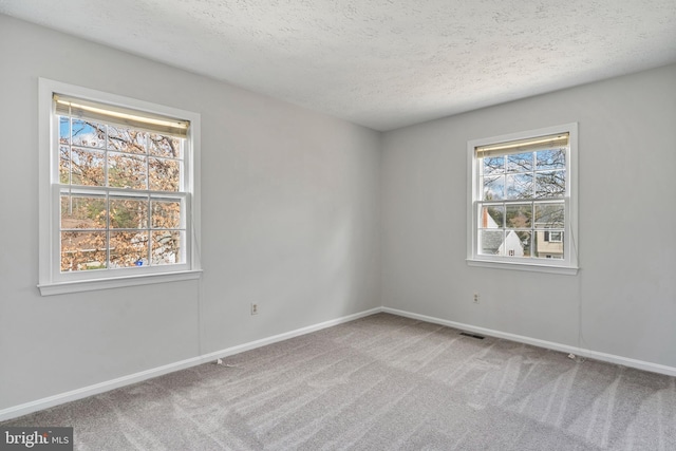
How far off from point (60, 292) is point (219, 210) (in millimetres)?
1323

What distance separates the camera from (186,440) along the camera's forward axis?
204cm

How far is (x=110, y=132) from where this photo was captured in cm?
275

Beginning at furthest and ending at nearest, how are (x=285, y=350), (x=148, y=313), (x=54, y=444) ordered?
(x=285, y=350) > (x=148, y=313) > (x=54, y=444)

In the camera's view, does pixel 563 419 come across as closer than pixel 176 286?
Yes

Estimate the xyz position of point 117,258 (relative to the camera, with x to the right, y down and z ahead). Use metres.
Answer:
(-1.76, 0.26, 2.79)

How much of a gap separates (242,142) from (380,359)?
2485 mm

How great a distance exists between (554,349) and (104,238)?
165 inches

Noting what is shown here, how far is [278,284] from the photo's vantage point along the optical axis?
3801mm

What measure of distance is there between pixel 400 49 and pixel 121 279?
2.78m

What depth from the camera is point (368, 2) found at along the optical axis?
6.95 ft

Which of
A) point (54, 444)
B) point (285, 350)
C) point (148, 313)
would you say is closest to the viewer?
point (54, 444)

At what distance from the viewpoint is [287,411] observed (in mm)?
2363

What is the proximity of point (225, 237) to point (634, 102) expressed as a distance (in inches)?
152

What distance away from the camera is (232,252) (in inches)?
134

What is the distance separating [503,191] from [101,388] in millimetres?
4188

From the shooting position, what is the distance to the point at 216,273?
10.7 feet

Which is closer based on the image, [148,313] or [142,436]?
[142,436]

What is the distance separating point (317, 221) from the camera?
4.22m

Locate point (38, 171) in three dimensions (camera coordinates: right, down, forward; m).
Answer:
(-2.03, -0.36, 2.37)

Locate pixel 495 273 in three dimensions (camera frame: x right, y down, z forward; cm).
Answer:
(178, 54, 394)

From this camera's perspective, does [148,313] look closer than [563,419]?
No

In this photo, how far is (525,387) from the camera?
2.71 metres
